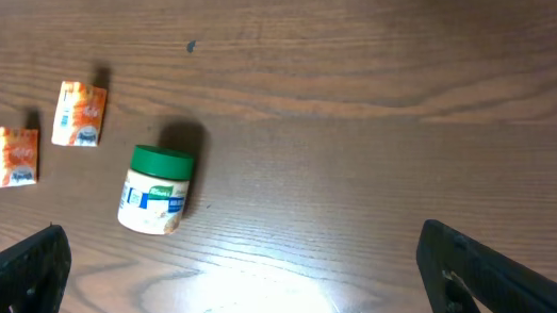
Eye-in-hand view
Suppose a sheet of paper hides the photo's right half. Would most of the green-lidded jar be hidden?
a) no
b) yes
a
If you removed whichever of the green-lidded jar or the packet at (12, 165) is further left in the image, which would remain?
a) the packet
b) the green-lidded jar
b
